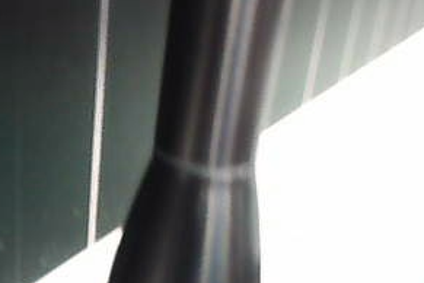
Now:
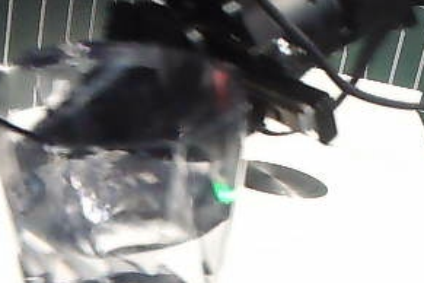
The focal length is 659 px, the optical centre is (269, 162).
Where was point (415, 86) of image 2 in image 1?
out of view
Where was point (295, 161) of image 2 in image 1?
out of view
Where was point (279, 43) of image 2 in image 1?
out of view
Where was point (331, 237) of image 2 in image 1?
out of view
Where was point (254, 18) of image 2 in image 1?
out of view
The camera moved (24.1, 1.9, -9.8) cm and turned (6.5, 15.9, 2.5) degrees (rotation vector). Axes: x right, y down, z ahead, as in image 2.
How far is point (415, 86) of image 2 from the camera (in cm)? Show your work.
In image 1: out of view, so can't triangulate
Depth ≈ 197.0 cm
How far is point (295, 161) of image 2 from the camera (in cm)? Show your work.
In image 1: out of view, so can't triangulate
Depth ≈ 108.1 cm
